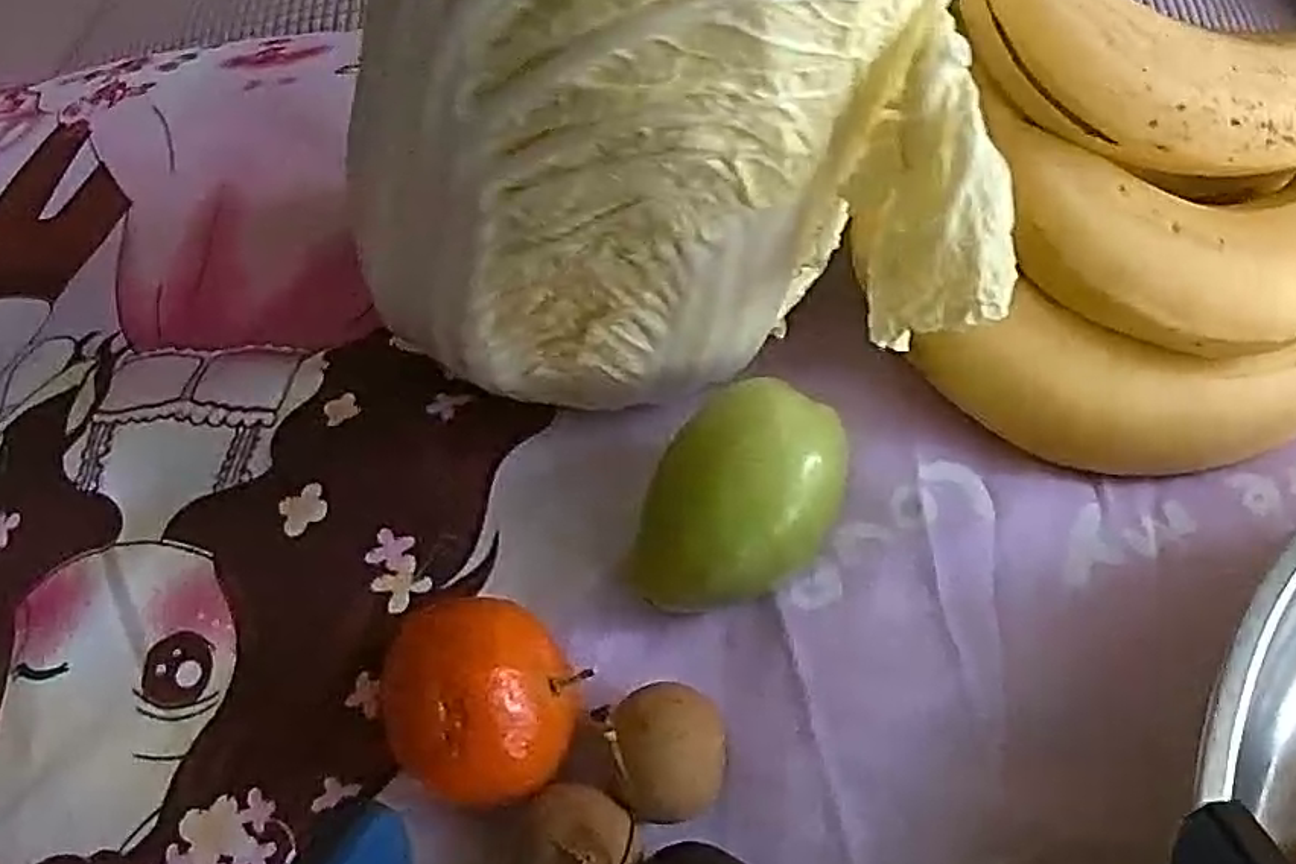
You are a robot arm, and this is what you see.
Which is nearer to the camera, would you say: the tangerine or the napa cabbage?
The napa cabbage.
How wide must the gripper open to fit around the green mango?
Around 38 mm, I'd say.
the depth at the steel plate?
Somewhere near 186 mm.
